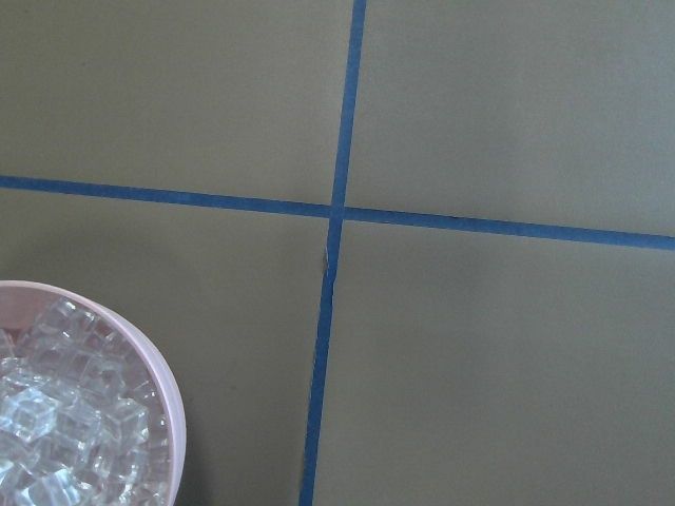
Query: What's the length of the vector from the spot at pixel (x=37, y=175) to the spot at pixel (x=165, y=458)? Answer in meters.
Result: 0.247
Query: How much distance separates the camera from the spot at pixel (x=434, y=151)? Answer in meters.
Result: 0.378
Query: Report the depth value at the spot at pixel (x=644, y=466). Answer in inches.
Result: 13.7
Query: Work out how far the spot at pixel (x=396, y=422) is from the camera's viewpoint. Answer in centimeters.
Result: 35.8
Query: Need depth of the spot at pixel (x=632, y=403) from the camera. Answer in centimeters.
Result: 35.3
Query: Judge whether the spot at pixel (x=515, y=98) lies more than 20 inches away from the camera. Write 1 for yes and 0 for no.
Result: 0
